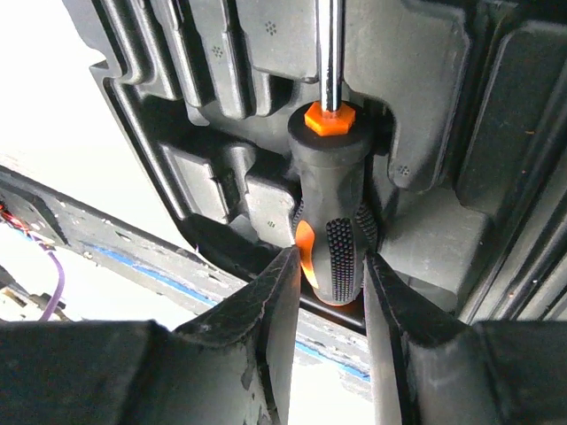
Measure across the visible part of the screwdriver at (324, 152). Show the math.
True span ≈ 2.2 cm
Opposite edges: (293, 154), (369, 150)
Span in pixels = √((369 - 293)² + (154 - 150)²) = 76 px
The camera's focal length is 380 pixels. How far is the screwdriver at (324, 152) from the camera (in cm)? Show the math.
Depth = focal length × true span / span in pixels = 380 × 2.2 / 76 = 11.0 cm
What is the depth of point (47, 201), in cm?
35.0
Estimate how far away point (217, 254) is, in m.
0.18
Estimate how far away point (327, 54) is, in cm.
8.8
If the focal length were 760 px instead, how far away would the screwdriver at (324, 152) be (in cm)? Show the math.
Depth = focal length × true span / span in pixels = 760 × 2.2 / 76 = 22.0 cm
